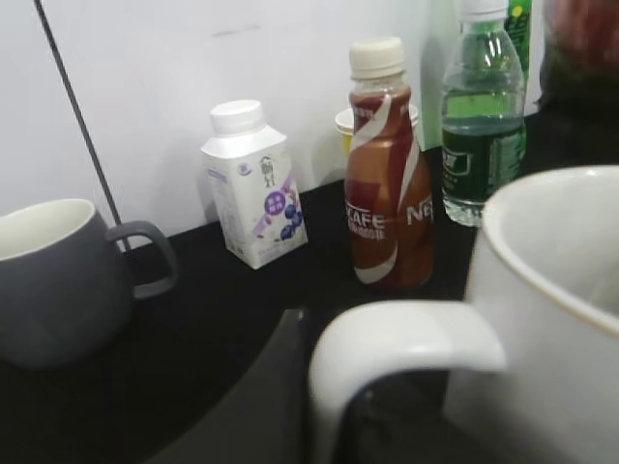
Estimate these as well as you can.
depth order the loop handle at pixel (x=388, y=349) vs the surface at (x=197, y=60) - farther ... surface at (x=197, y=60)
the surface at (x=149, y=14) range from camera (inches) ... 15.2
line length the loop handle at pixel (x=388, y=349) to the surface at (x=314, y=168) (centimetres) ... 43.1
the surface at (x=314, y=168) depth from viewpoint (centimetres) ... 49.7
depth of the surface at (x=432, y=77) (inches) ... 20.9
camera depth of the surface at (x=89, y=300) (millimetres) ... 294
